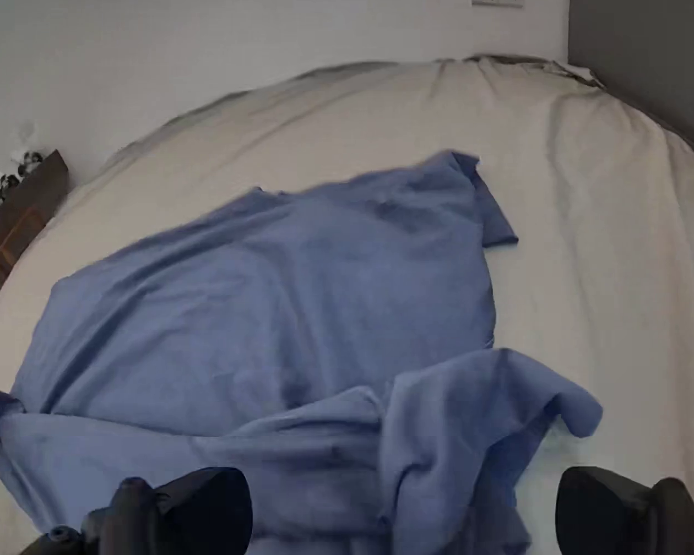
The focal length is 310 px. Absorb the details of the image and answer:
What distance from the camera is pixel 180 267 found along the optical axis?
301 millimetres

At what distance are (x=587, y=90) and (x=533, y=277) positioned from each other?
0.764 metres

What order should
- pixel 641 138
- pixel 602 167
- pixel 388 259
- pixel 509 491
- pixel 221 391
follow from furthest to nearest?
pixel 641 138 → pixel 602 167 → pixel 388 259 → pixel 221 391 → pixel 509 491

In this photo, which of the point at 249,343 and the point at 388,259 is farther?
the point at 388,259

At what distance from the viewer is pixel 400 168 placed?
31.7 cm

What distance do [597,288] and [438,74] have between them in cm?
74.6

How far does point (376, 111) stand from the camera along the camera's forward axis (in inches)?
19.75

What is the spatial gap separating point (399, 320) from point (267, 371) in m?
0.090

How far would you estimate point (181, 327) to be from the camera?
24.0cm

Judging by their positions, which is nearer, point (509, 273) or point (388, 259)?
point (509, 273)

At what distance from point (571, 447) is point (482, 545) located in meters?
0.070

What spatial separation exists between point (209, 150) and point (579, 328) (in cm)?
66.7

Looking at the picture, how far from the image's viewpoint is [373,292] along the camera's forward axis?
0.704 ft

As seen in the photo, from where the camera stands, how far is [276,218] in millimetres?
311

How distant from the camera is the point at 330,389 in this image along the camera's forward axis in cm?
17.2

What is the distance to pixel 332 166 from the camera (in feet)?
1.207

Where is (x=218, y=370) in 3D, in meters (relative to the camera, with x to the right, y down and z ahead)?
(-0.091, 0.060, 0.202)

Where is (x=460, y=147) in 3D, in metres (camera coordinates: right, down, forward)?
(0.129, -0.163, 0.346)

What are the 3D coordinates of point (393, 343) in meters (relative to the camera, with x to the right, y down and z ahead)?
(0.028, 0.040, 0.183)

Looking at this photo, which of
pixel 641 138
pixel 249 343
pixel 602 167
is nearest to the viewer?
pixel 249 343

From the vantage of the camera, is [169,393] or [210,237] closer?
[169,393]

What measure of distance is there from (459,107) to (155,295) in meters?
0.509

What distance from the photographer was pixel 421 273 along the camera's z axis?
21.3 centimetres
